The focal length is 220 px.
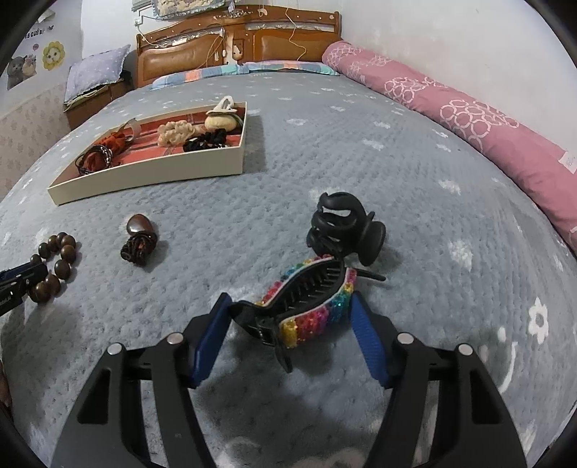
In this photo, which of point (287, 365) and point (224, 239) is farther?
point (224, 239)

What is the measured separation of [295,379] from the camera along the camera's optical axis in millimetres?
99

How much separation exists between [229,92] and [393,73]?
74.4cm

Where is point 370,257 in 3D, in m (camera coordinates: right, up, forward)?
(0.049, -0.013, 0.129)

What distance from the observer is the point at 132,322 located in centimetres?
11.6

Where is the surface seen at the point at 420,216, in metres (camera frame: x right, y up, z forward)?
(0.131, 0.020, 0.194)

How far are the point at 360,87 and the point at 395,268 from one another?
1071 millimetres

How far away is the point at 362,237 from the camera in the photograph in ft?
0.43

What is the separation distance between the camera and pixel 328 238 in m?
0.14

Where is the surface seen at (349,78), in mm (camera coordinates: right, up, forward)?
(384, 1008, 1115)

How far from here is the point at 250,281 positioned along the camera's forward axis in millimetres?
146

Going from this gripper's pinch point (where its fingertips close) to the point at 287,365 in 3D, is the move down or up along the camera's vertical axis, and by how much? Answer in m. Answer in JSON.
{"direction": "down", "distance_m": 0.027}

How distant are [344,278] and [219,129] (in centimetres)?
28.0

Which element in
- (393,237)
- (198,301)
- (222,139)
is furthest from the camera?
(222,139)

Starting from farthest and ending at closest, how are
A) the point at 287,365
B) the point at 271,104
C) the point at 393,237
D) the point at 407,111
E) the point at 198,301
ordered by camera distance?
the point at 407,111 > the point at 271,104 > the point at 393,237 > the point at 198,301 > the point at 287,365

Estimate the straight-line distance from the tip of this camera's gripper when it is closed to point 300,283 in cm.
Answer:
1.9

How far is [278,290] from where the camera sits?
0.11m

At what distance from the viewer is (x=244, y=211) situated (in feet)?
0.65

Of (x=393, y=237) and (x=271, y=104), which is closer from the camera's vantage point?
(x=393, y=237)

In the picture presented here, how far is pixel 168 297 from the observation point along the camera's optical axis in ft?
0.44

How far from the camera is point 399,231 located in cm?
17.9

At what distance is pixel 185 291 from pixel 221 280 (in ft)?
0.09

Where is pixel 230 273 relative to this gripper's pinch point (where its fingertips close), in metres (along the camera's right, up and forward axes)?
(-0.042, 0.010, 0.022)

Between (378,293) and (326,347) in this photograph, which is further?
(378,293)

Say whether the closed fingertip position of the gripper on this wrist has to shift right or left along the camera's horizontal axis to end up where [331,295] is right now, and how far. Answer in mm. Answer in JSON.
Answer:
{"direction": "right", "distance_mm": 21}

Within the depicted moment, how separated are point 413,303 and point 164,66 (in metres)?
2.09

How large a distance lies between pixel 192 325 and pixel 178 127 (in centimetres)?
31.7
